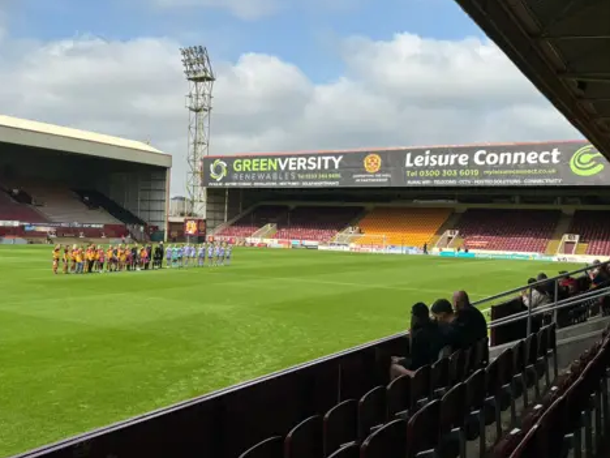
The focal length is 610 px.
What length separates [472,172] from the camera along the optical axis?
4836cm

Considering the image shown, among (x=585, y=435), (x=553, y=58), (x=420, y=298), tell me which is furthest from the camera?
(x=420, y=298)

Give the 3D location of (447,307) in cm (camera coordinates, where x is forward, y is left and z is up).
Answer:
(645, -146, -80)

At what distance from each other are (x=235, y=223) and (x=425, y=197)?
65.4 ft

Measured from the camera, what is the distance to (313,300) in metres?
17.5

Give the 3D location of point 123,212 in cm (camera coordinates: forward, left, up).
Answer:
(6243, 1880, 175)

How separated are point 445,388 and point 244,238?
5565cm

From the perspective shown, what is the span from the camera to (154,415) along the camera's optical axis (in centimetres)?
344

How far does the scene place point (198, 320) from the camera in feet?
43.6

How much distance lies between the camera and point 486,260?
4426 centimetres

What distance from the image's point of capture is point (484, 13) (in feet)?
18.9

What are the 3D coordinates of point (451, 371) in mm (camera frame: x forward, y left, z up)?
(5695, -1322, -1285)

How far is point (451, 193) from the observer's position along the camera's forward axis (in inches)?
2317

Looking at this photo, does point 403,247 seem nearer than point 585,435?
No

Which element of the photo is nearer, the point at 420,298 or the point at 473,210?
the point at 420,298

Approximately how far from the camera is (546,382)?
23.2 feet

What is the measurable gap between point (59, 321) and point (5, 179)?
2017 inches

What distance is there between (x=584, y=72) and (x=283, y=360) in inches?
229

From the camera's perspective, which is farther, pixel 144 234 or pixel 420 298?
pixel 144 234

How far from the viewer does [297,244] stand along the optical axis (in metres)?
57.6

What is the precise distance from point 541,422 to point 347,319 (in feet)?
35.4

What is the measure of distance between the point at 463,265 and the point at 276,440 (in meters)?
34.6

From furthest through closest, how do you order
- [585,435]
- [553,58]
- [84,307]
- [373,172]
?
[373,172] → [84,307] → [553,58] → [585,435]
